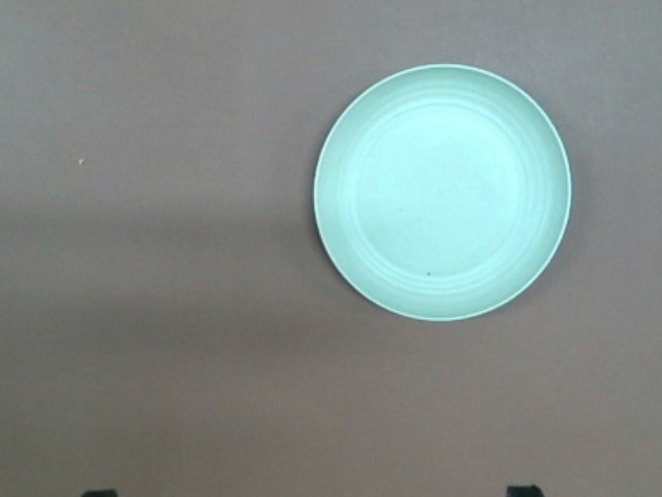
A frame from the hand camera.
Identify whichever of pixel (x=282, y=39) and pixel (x=24, y=482) lies farther from the camera. pixel (x=24, y=482)
Distance between pixel (x=279, y=349) and pixel (x=402, y=276) please
Use centimeters. 13.9cm
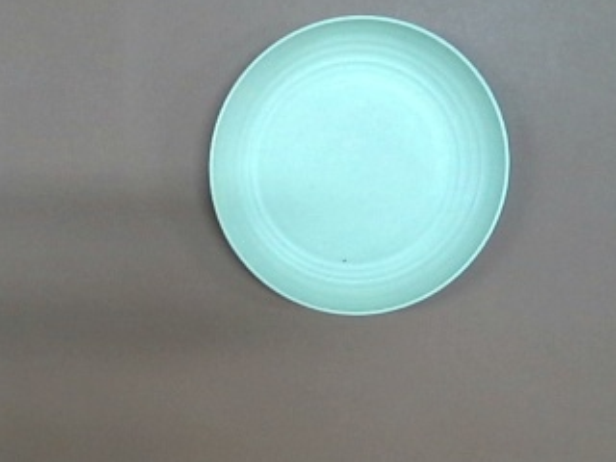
Distance between pixel (x=351, y=22) and pixel (x=108, y=29) please
Use centimeters. 18.5cm
